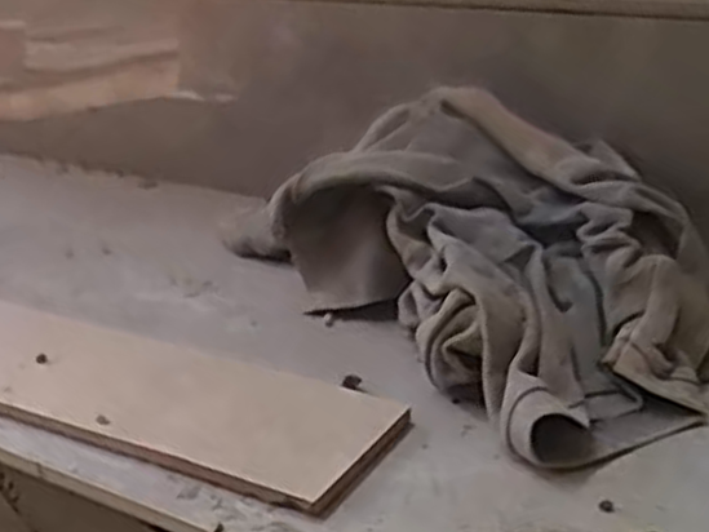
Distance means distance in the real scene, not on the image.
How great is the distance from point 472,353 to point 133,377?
173 mm

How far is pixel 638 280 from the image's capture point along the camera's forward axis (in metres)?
0.497

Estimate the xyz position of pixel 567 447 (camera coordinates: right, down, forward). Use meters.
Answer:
(0.097, 0.082, 0.436)

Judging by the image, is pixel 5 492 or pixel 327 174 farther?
pixel 327 174

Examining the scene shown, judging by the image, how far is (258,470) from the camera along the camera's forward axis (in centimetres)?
41.7

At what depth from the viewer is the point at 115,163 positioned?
917 mm

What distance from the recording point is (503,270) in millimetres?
506

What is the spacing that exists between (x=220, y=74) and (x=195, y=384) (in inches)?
15.44

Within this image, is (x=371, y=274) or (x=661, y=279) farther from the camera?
(x=371, y=274)

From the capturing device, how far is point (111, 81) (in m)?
0.895

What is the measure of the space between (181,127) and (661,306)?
0.514 meters

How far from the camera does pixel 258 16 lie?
775mm

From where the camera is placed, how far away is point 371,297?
0.581m

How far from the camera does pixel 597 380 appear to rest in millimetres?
469

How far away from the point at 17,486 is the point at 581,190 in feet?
1.107

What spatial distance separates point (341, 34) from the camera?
29.02 inches

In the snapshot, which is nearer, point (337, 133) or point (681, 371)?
point (681, 371)

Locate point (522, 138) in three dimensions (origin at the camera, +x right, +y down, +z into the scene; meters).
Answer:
(0.103, -0.078, 0.593)

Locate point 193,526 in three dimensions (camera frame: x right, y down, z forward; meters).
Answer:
(-0.067, 0.108, 0.405)

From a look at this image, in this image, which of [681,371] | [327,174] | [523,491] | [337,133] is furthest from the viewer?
[337,133]

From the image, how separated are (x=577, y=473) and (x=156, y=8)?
22.47 inches

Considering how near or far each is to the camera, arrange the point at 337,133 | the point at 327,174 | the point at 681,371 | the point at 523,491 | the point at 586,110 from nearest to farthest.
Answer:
1. the point at 523,491
2. the point at 681,371
3. the point at 327,174
4. the point at 586,110
5. the point at 337,133

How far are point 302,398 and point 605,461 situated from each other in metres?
0.146
